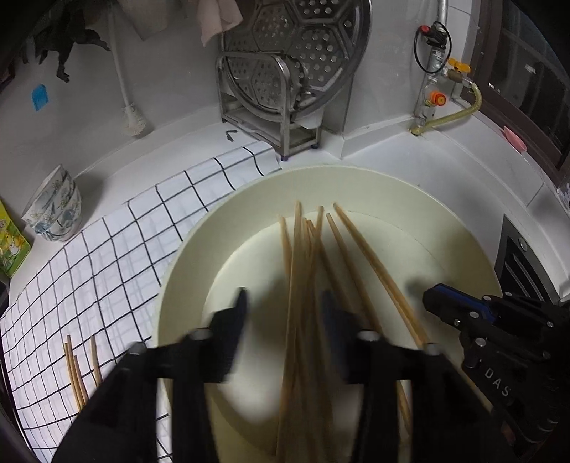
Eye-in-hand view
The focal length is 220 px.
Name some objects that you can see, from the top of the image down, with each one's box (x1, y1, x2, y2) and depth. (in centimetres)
1. metal rack: [216, 52, 321, 161]; 30.4 cm
2. cream round basin: [155, 166, 501, 463]; 22.0 cm
3. wooden chopstick: [333, 203, 430, 348]; 15.9 cm
4. wooden chopstick: [279, 216, 292, 287]; 21.2 cm
5. wooden chopstick: [308, 220, 354, 313]; 18.6 cm

